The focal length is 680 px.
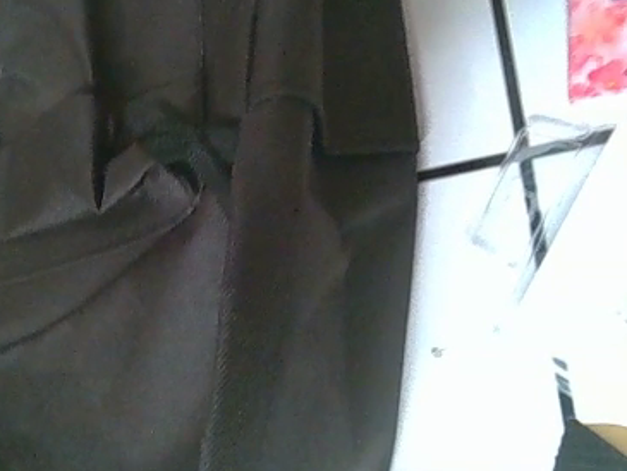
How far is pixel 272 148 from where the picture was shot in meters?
0.173

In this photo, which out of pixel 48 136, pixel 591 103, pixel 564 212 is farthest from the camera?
pixel 48 136

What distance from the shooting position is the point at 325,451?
19.5cm

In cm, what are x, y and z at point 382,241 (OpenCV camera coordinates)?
(2.2, 0.2, 22.4)

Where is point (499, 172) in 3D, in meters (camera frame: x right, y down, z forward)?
(0.058, -0.020, 0.223)

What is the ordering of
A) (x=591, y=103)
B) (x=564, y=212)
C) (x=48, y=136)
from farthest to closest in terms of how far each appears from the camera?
(x=48, y=136)
(x=564, y=212)
(x=591, y=103)

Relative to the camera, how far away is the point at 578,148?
21.0 centimetres

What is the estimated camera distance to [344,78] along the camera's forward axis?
0.219m

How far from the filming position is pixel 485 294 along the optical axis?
0.223m

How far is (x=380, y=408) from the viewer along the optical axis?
0.223 m

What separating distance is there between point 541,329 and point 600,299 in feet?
0.060

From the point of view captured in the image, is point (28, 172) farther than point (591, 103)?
Yes

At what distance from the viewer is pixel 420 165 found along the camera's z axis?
9.30 inches

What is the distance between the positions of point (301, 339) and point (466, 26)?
122 millimetres

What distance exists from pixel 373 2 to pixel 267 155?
0.288ft

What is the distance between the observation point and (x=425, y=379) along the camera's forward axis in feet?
0.761

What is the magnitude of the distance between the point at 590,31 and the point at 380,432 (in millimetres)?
133

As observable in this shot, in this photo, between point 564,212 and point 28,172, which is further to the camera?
point 28,172

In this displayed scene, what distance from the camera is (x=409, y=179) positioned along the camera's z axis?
231mm

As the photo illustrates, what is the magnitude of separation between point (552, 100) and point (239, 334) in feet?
0.411

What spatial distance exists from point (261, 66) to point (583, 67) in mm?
83

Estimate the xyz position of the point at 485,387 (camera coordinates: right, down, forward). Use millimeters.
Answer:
(53, 48, 222)
